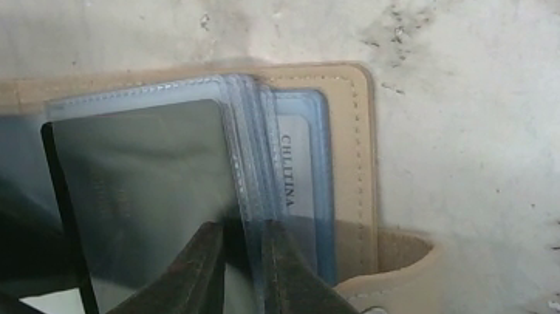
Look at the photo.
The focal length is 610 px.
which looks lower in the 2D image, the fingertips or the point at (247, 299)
The point at (247, 299)

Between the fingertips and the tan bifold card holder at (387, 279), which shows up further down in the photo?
The tan bifold card holder at (387, 279)

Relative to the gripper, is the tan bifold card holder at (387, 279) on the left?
No

